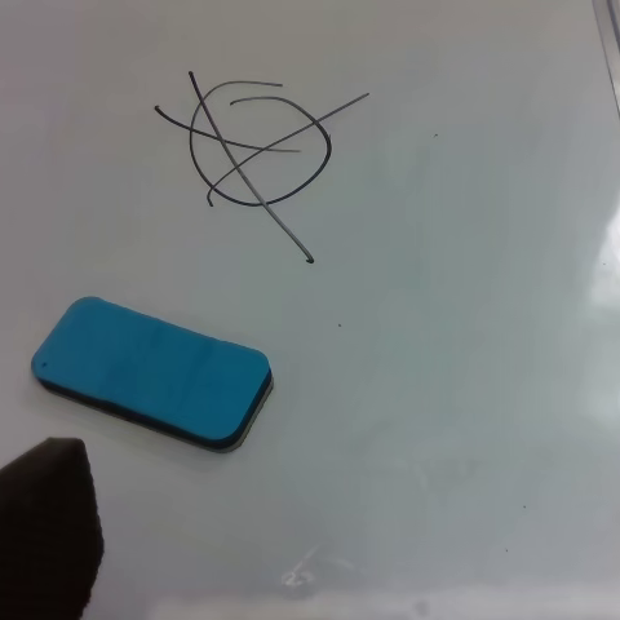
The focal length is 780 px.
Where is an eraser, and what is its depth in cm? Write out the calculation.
Position in the image: (154, 372)
Edges: (49, 334), (260, 409)
Span in the image = sqrt((260 - 49)^2 + (409 - 334)^2) = 224 px
True span ≈ 10.9 cm
Distance from the camera = focal length * true span / span in the image = 780 * 10.9 / 224 = 38.0 cm
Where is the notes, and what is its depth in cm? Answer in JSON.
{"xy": [257, 160], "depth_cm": 48.2}
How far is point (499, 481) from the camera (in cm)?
38.1
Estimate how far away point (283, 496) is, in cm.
37.2
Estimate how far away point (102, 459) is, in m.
0.108
